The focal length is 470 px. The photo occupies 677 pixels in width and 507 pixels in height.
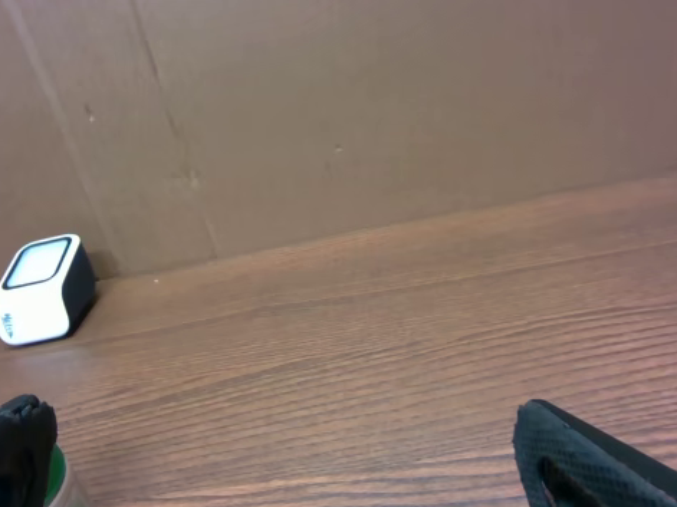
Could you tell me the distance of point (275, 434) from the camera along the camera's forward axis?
0.34 meters

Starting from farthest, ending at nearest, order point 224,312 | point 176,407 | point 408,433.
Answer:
1. point 224,312
2. point 176,407
3. point 408,433

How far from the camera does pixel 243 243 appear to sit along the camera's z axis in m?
0.65

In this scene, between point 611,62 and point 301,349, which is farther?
point 611,62

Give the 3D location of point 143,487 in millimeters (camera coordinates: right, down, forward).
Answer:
(-137, 165, 315)

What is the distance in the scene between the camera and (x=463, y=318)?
430 millimetres

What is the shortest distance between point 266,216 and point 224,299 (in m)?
0.14

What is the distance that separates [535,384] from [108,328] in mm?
448

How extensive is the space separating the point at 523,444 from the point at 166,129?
1.878ft

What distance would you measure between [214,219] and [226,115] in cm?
14.1

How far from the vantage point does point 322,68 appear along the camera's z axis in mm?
553

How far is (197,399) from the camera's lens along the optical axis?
388mm

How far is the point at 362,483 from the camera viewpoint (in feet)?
0.96

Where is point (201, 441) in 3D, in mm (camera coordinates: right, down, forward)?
(-104, 143, 345)

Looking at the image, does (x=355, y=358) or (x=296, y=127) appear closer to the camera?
(x=355, y=358)

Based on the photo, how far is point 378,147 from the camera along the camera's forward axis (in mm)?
599

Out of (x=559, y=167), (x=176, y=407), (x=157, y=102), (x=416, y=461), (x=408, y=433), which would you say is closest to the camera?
(x=416, y=461)

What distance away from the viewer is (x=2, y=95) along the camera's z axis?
1.762 ft

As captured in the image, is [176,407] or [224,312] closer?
[176,407]

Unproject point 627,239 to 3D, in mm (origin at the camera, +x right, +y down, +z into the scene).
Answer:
(293, -15, 504)

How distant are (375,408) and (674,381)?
0.20 metres

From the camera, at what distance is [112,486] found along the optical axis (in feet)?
1.04
